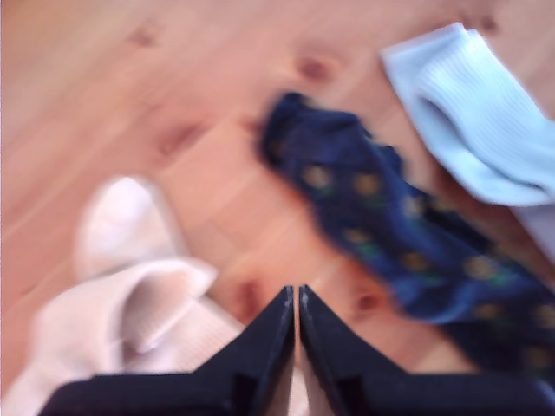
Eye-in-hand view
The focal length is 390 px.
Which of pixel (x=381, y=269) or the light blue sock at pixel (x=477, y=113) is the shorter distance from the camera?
pixel (x=381, y=269)
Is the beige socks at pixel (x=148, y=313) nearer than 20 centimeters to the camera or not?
Nope.
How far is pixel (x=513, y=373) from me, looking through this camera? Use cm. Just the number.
24.7
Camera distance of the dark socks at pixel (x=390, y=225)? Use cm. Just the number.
25.2
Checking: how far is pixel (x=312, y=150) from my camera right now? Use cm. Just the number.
25.9
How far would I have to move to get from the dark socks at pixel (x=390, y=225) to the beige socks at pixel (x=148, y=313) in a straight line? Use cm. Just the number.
16.4
